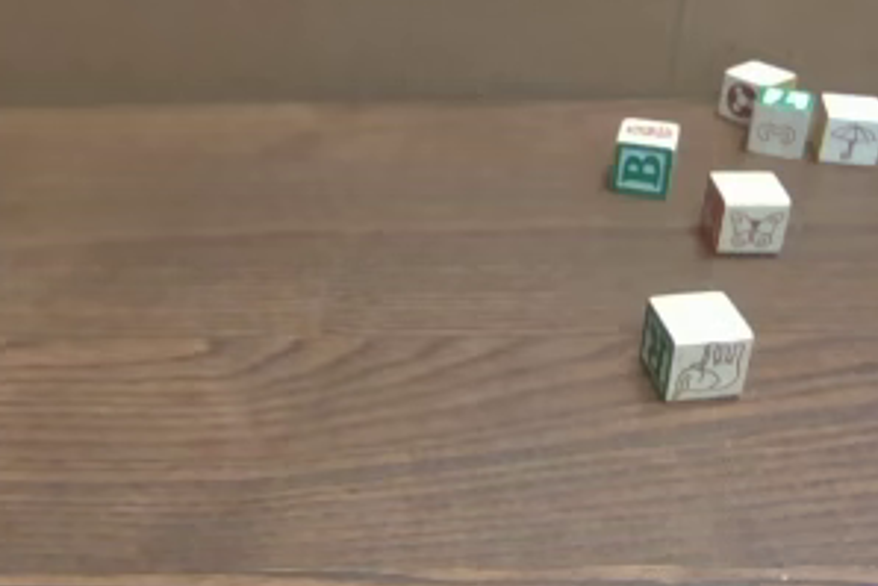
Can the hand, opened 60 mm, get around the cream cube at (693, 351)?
Yes.
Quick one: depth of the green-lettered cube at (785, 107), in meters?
Around 0.530 m.
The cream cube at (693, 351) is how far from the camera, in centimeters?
Around 34.8 cm.
